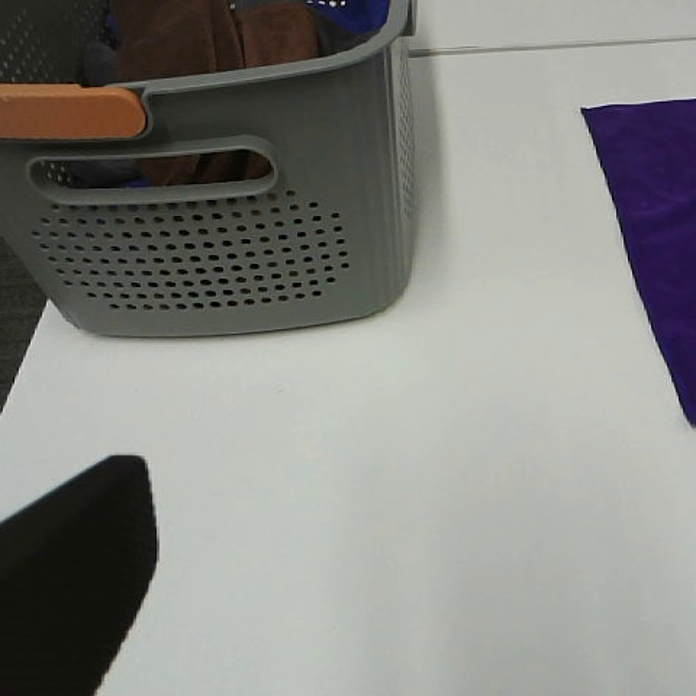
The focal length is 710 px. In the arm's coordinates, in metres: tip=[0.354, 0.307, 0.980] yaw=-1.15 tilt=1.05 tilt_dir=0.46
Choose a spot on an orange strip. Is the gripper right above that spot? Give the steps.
Orange strip: at (52, 109)
Going straight down, the gripper lands: below the image
Error right in the image ≈ -0.172 m
Error up in the image ≈ 0.220 m
Image right, in the arm's axes = (cos(yaw), sin(yaw)) = (cos(-1.15), sin(-1.15)) = (0.408, -0.913)
Image up, in the arm's axes = (-sin(yaw), cos(yaw)) = (0.913, 0.408)
Move = error right × image right + error up × image up = -0.172 × (0.408, -0.913) + 0.220 × (0.913, 0.408) = (0.131, 0.247) m
Target = tip + move = (0.354, 0.307) + (0.131, 0.247) = (0.485, 0.554) m
Length of the move = √(0.131² + 0.247²) = 0.280 m
Lined up (within 0.02 m)? 0.280 ≥ 0.02, so no
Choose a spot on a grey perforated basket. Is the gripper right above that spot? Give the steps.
Grey perforated basket: at (228, 247)
Going straight down, the gripper lands: below the image
Error right in the image ≈ -0.125 m
Error up in the image ≈ 0.232 m
Image right, in the arm's axes = (cos(yaw), sin(yaw)) = (cos(-1.15), sin(-1.15)) = (0.408, -0.913)
Image up, in the arm's axes = (-sin(yaw), cos(yaw)) = (0.913, 0.408)
Move = error right × image right + error up × image up = -0.125 × (0.408, -0.913) + 0.232 × (0.913, 0.408) = (0.161, 0.209) m
Target = tip + move = (0.354, 0.307) + (0.161, 0.209) = (0.515, 0.516) m
Length of the move = √(0.161² + 0.209²) = 0.264 m
Lined up (within 0.02 m)? 0.264 ≥ 0.02, so no
